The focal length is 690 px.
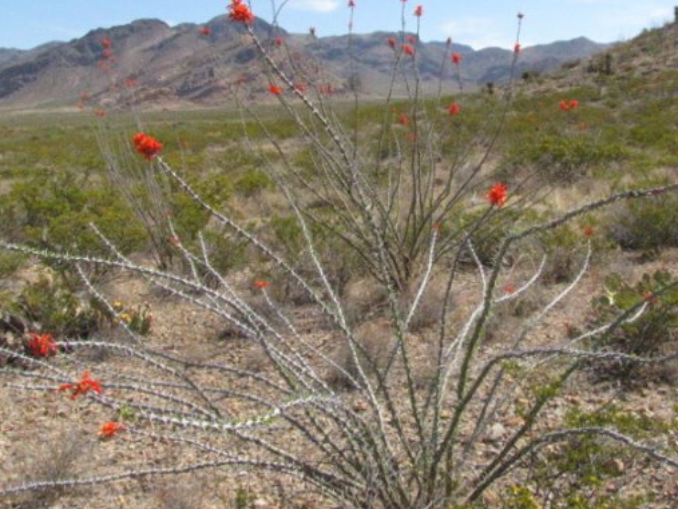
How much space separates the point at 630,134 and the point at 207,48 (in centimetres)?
1221

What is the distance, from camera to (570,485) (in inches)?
113

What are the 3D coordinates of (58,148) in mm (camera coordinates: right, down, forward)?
(-9658, -3695, 24838)

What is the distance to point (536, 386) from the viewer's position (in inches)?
130

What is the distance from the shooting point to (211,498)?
3.53 meters

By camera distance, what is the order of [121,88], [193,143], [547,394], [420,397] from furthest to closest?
[193,143] > [121,88] > [420,397] > [547,394]

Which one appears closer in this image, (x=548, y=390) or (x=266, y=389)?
(x=548, y=390)

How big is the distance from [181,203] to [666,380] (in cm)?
574

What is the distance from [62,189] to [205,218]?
3.15 m

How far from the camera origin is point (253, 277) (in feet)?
23.0

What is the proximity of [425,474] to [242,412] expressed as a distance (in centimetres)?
182

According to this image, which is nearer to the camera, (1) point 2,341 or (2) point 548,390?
(2) point 548,390

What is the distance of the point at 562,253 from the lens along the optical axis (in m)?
6.30

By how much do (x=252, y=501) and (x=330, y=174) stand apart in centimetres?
270

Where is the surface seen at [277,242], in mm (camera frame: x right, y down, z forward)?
(-645, -135, 7467)

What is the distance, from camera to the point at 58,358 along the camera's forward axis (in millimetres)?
5325

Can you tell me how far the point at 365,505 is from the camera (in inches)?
109

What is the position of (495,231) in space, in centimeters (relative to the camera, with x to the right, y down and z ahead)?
(149, -22, 641)

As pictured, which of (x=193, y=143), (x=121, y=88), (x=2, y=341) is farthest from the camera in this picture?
(x=193, y=143)

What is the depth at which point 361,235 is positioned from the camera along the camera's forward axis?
4828 millimetres

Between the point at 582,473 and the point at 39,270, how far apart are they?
6096 mm

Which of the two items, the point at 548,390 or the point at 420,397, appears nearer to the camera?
the point at 548,390

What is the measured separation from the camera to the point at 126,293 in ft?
23.1
